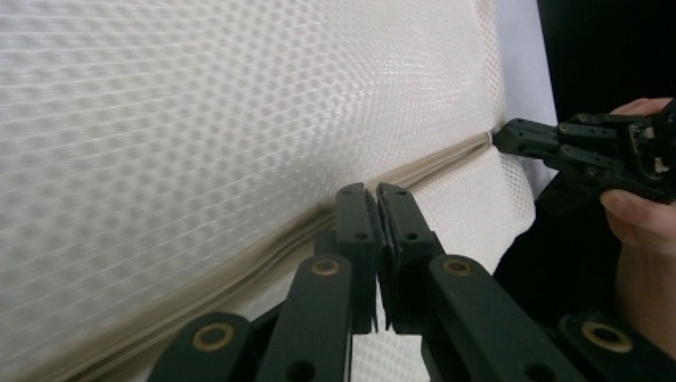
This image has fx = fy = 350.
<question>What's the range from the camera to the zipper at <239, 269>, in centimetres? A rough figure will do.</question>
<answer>9 centimetres</answer>
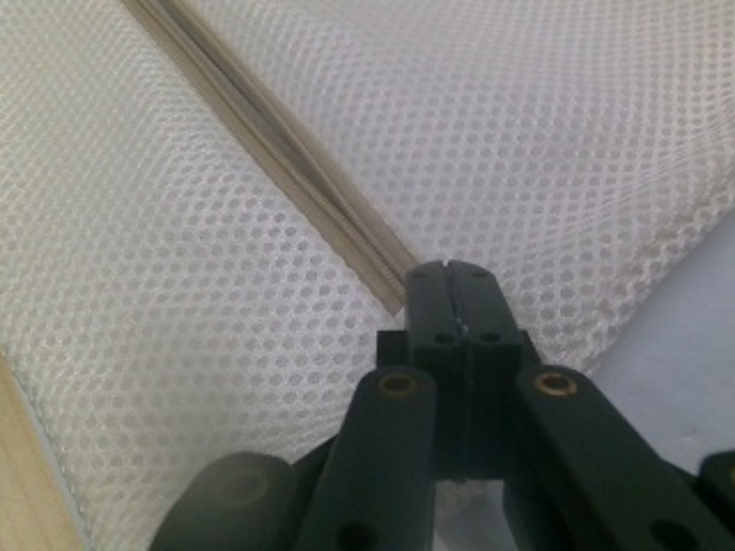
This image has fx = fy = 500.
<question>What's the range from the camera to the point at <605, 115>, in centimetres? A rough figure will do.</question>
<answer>14 centimetres</answer>
